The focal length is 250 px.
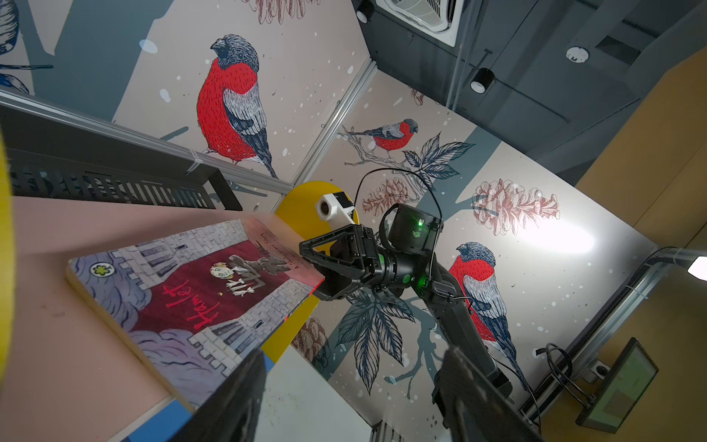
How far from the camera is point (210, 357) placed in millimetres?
182

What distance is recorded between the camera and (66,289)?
0.161m

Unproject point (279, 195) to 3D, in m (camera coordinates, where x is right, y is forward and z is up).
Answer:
(-0.273, 0.937, 0.072)

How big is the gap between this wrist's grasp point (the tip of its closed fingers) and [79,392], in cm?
14.7

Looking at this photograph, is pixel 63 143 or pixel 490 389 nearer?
pixel 490 389

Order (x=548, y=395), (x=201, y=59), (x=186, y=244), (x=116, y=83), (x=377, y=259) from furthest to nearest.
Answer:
(x=548, y=395), (x=201, y=59), (x=116, y=83), (x=377, y=259), (x=186, y=244)

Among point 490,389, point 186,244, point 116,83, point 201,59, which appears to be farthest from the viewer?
point 201,59

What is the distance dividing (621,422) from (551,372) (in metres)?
0.242

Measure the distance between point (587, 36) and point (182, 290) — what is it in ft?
8.588

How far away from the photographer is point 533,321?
751 mm

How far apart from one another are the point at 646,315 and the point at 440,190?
656mm

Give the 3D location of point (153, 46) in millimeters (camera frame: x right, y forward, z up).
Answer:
(-318, 397, 252)

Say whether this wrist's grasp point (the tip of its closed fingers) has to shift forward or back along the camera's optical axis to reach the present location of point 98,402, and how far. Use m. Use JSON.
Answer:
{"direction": "forward", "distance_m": 0.035}

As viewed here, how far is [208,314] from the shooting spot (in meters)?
0.210

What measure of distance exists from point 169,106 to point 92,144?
0.488 ft

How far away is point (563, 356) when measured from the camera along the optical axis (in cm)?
70.3

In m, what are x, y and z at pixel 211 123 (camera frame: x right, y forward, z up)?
(-0.315, 0.557, 0.192)

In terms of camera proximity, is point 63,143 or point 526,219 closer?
point 63,143

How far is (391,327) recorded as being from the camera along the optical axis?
849 mm

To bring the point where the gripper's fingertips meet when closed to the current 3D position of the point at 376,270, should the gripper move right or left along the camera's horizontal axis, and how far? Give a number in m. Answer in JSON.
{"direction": "right", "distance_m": 0.032}

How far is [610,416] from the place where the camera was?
651 mm

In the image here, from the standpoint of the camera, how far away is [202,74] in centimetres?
48.2

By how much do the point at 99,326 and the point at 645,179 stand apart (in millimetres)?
1493

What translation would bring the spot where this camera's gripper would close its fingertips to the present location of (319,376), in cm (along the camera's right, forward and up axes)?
(-11.1, 74.5, -45.7)

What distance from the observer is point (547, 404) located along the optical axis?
72.5 centimetres

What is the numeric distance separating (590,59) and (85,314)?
2.685 m

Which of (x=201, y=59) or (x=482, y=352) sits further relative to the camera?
(x=201, y=59)
